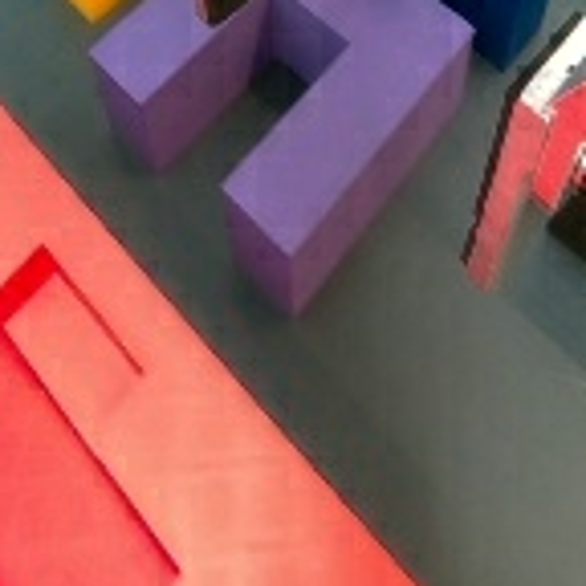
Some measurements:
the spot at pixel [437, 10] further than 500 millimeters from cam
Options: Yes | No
No
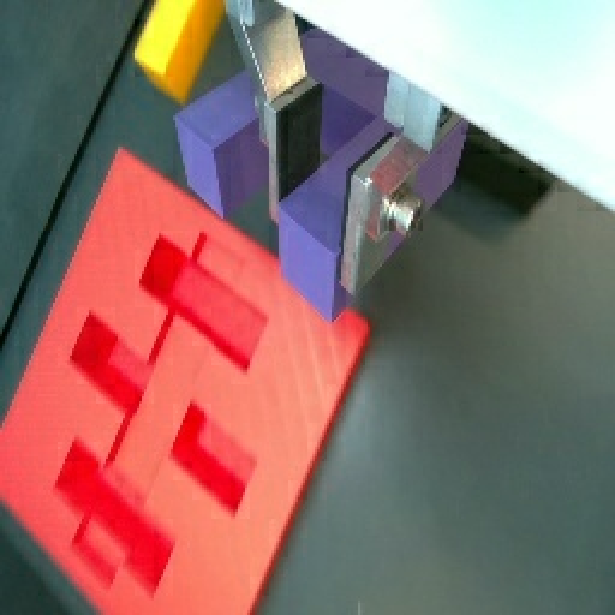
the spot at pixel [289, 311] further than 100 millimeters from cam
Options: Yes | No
Yes
